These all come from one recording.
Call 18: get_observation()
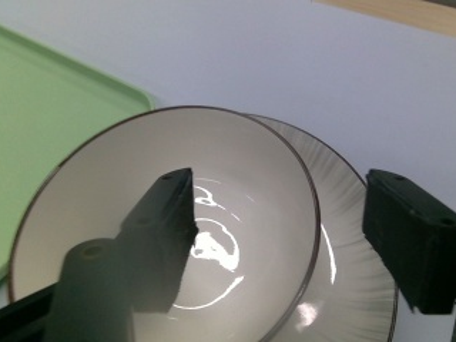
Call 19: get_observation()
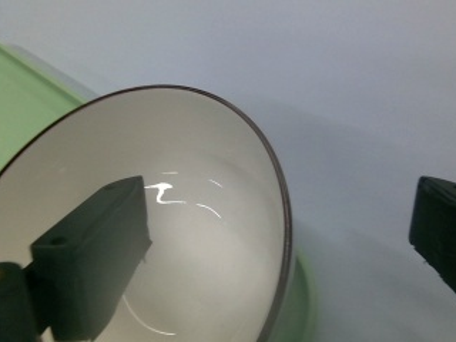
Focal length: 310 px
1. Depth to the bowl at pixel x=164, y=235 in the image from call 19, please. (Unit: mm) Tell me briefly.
Approximately 160 millimetres.
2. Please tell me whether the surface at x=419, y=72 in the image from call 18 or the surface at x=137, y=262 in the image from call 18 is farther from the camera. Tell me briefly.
My answer is the surface at x=419, y=72 in the image from call 18.
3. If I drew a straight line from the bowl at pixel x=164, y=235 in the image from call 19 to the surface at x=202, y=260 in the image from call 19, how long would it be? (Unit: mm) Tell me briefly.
Just about 25 millimetres.
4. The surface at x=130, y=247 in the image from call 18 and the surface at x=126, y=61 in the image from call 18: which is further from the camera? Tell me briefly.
That would be the surface at x=126, y=61 in the image from call 18.
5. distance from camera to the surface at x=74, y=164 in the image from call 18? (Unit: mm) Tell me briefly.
That's 146 millimetres.
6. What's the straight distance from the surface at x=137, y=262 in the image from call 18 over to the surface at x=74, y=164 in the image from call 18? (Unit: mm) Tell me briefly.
Looks like 91 millimetres.
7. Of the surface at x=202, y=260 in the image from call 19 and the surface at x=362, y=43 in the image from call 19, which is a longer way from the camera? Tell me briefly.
The farther one is the surface at x=362, y=43 in the image from call 19.
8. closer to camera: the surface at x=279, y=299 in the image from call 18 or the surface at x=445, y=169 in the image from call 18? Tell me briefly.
That would be the surface at x=279, y=299 in the image from call 18.
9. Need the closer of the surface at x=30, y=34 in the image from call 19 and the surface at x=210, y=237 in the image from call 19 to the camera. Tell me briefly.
I'd say the surface at x=210, y=237 in the image from call 19.
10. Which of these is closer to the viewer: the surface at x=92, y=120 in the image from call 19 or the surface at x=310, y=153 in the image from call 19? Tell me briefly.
The nearer one is the surface at x=92, y=120 in the image from call 19.
